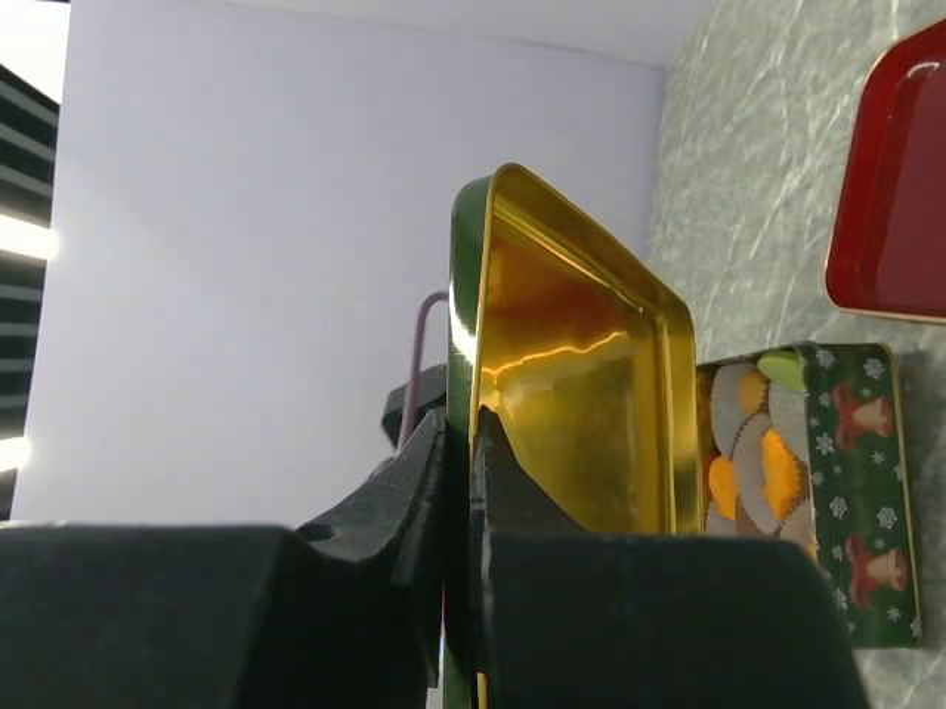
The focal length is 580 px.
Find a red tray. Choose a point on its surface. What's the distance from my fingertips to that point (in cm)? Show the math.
Where the fingertips would meet: at (463, 423), depth ≈ 14.9 cm
Red tray: at (884, 269), depth ≈ 36.3 cm
Forward = object depth − fingertip depth = 36.3 − 14.9 = 21.4 cm
Right of the fingertips ≈ 25.8 cm
Down from the fingertips ≈ -7.0 cm
Straight-line distance = √(forward² + right² + down²) = √(21.4² + 25.8² + (-7.0)²) = 34.2 cm
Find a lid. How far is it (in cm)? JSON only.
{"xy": [572, 343], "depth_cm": 20.2}
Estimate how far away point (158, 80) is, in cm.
82.9
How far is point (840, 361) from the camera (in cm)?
33.0
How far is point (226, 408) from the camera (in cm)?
83.5
